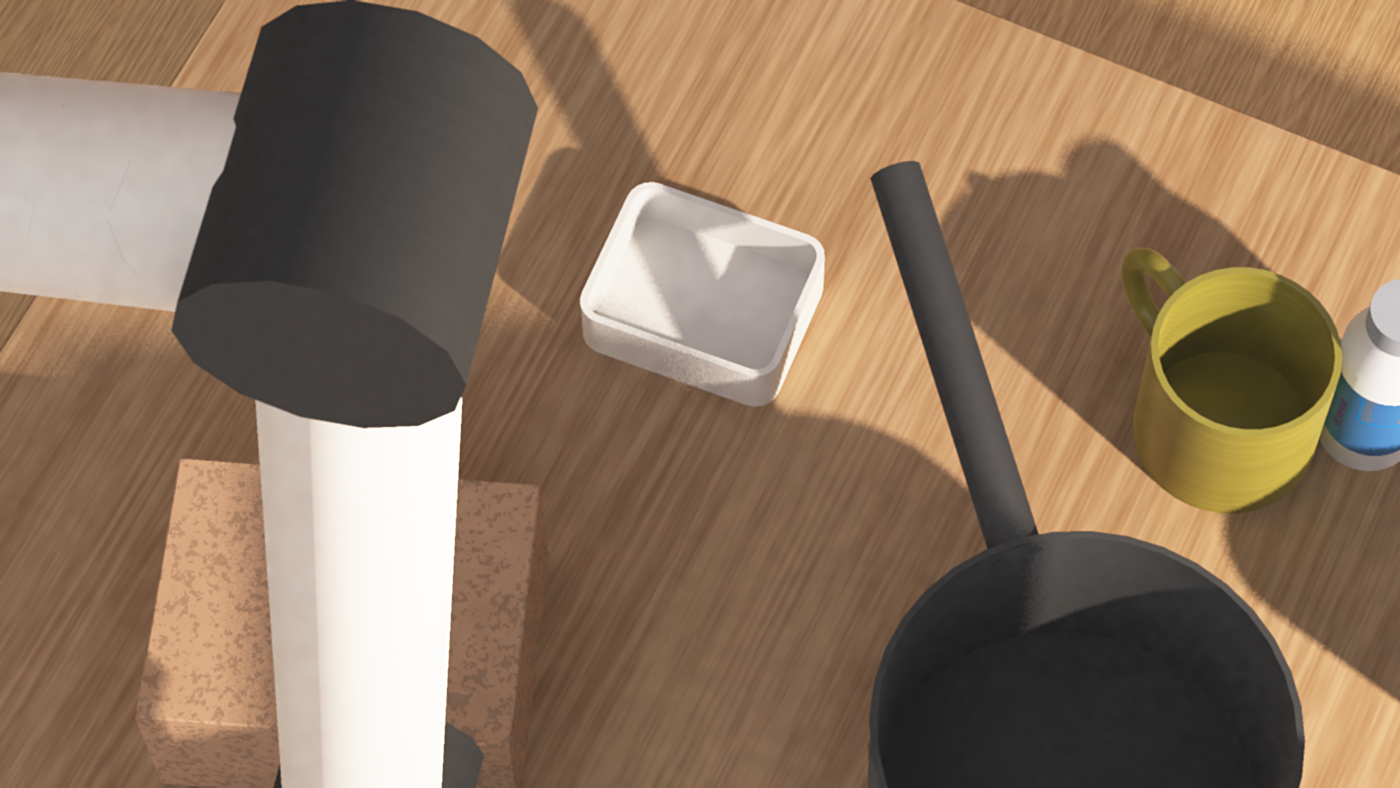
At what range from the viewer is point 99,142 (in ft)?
2.824

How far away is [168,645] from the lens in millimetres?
1423

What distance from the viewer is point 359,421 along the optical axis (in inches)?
34.21

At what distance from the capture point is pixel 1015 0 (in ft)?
7.846

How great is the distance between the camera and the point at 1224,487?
4.941 feet

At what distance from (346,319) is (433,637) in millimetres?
258

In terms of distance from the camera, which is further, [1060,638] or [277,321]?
[1060,638]

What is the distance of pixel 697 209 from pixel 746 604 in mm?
183

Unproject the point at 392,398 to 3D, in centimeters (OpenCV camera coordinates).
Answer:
(-7.4, 0.1, 85.3)

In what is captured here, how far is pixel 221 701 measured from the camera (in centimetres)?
141.2

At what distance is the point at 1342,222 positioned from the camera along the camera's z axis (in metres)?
1.593

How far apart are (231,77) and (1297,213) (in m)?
0.491

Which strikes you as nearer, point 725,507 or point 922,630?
point 922,630

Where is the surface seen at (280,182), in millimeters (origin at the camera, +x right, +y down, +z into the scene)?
(-98, -49, 825)

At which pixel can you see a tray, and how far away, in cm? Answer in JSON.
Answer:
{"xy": [702, 294], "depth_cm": 157.6}

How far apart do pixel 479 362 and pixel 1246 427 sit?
337 millimetres

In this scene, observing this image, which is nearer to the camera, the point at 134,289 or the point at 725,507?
the point at 134,289

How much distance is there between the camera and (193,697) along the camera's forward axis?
1.413 metres
